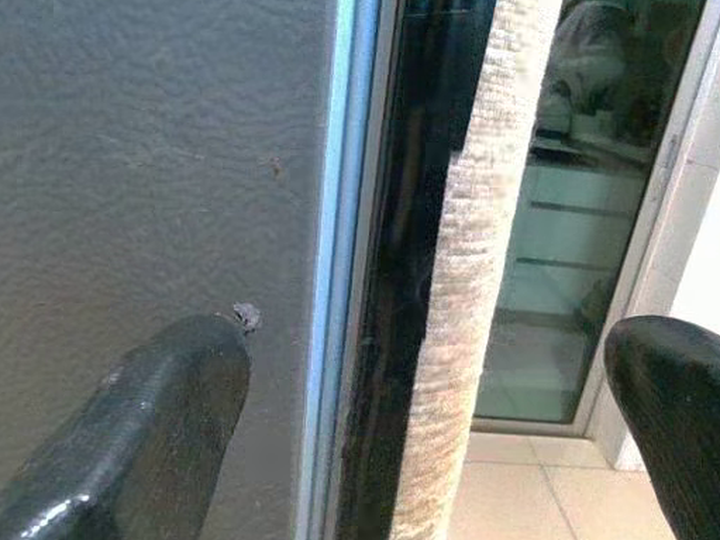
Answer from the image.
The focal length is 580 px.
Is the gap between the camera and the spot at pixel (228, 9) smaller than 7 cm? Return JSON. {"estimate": false}
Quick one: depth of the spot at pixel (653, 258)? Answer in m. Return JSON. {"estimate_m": 1.281}
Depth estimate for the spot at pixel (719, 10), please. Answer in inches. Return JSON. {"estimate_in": 43.4}
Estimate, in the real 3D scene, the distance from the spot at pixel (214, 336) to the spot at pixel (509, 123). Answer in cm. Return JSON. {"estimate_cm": 7.0}
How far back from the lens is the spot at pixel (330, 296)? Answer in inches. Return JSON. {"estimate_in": 4.6}
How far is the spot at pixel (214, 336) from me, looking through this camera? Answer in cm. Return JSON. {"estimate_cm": 9.2}
